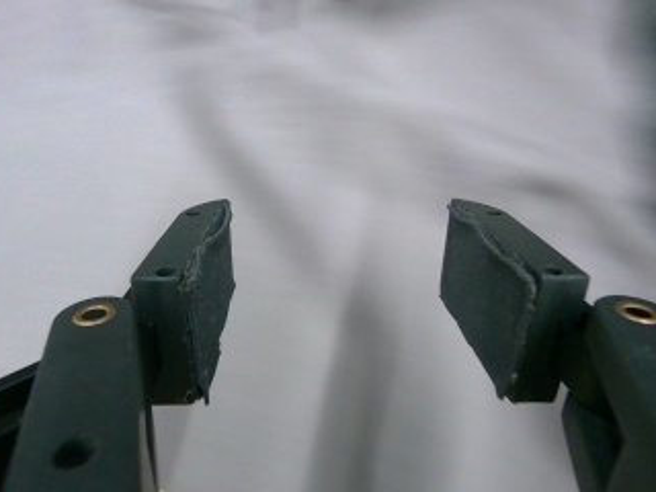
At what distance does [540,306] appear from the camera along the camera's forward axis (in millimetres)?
77

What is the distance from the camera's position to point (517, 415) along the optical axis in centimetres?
16.3

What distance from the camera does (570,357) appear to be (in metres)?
0.08

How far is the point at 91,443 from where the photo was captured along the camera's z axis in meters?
0.05

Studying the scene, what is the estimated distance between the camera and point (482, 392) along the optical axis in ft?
0.55

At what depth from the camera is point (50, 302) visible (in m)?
0.18

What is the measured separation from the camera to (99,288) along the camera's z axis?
18.8 centimetres

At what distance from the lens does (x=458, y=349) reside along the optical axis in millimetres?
174
